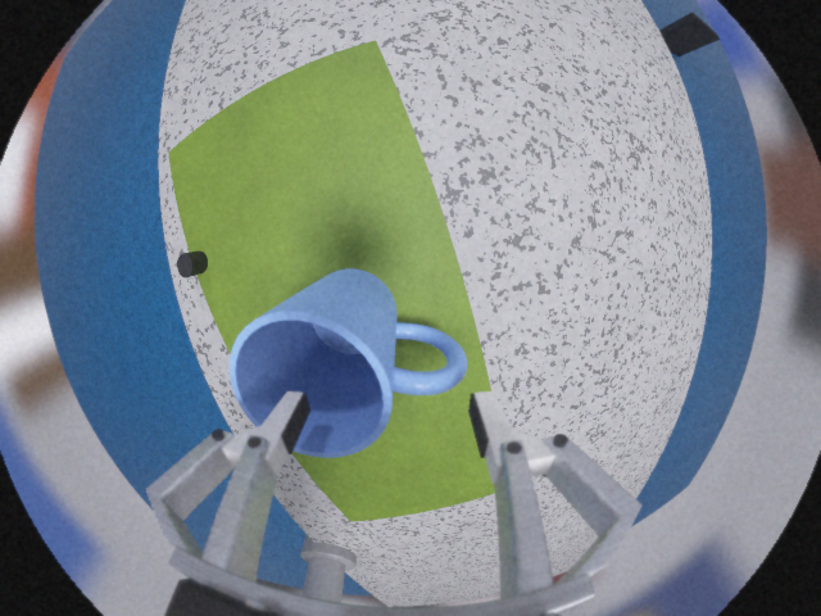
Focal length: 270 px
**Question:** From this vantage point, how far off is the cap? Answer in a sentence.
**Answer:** The estimated depth of the cap from the camera is 15.4 centimetres.

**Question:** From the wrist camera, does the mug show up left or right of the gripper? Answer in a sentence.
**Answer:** The lateral correction needed for the mug is to the left.

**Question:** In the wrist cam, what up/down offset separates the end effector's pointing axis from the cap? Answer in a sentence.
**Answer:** In the gripper's own frame, the cap's up/down displacement from the approach line is 4.6 centimetres up.

